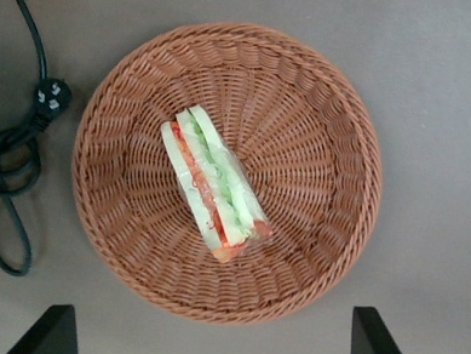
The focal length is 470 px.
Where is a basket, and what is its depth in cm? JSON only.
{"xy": [311, 132], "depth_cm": 47.0}
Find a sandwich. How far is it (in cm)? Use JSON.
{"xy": [213, 184], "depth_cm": 40.0}
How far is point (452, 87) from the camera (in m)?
0.470
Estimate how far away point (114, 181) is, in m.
0.482
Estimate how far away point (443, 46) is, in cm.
46.2
